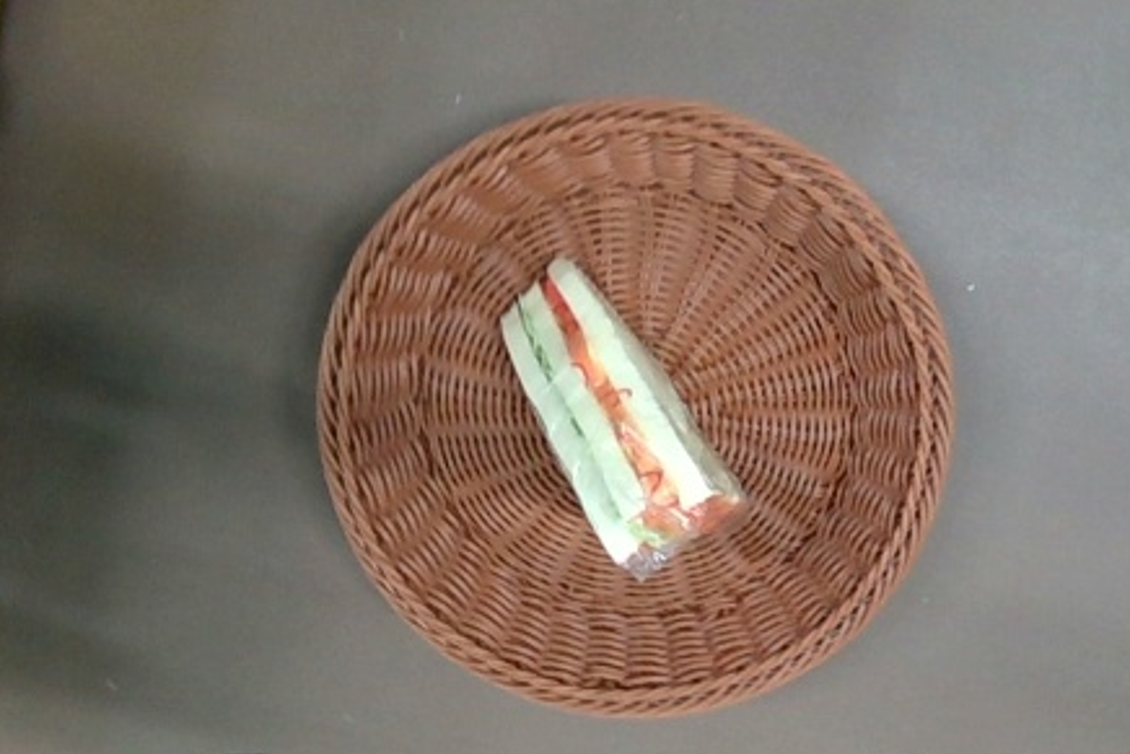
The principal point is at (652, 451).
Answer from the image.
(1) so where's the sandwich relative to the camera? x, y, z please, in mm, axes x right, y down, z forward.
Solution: [-16, -4, 414]
